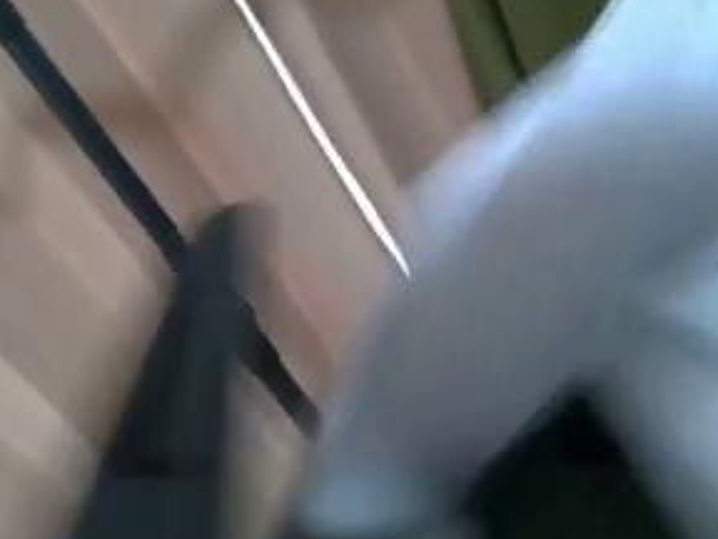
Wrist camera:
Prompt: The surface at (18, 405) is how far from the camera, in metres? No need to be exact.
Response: 0.78

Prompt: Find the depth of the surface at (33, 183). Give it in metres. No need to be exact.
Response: 0.67

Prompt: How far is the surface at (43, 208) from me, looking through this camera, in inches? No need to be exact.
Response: 27

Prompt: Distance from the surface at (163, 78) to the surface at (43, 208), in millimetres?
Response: 156

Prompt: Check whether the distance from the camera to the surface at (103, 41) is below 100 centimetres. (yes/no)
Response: yes

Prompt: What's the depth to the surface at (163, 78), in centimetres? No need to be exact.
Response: 66

